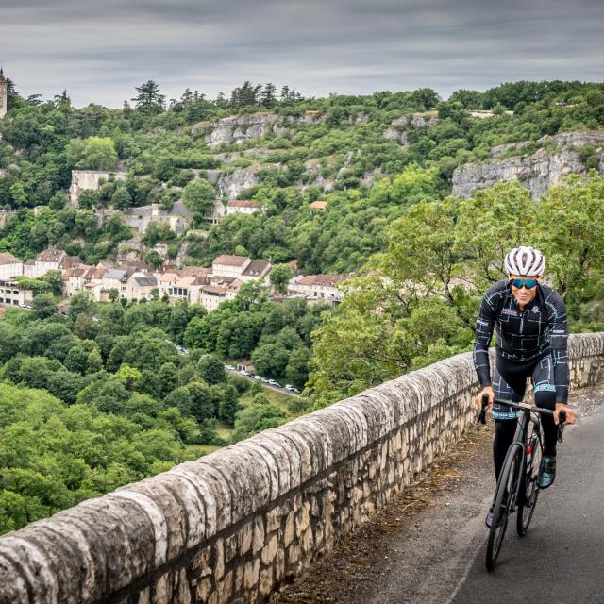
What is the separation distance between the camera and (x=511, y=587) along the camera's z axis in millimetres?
5285

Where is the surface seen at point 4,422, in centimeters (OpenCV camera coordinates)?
(-1741, 704, 5712)

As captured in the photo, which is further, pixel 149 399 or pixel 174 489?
pixel 149 399

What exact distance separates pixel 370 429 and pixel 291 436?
1157mm

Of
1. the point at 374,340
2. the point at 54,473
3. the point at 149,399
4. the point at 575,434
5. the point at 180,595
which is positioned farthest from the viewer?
the point at 149,399

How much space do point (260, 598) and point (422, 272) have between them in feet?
54.5

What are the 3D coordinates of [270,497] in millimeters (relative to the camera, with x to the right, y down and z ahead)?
(-162, 1001, 4992)

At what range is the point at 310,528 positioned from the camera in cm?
554

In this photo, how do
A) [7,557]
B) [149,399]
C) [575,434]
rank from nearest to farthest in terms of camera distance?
[7,557]
[575,434]
[149,399]

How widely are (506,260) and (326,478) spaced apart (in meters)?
1.70

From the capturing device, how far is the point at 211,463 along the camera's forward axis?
15.2ft

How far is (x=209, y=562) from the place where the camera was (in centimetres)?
446

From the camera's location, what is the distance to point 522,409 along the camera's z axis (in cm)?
568

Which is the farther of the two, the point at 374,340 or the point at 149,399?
the point at 149,399

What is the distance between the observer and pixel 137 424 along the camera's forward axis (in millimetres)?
67375

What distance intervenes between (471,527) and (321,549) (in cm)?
127

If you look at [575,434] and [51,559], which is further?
[575,434]

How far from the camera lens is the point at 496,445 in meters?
6.00

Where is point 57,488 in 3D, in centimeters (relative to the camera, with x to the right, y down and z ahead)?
(-1051, 800, 4191)

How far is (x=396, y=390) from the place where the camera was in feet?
23.7

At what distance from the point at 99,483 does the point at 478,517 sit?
131 feet

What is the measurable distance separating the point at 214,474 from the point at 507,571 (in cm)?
199

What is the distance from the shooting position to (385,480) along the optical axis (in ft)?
22.5
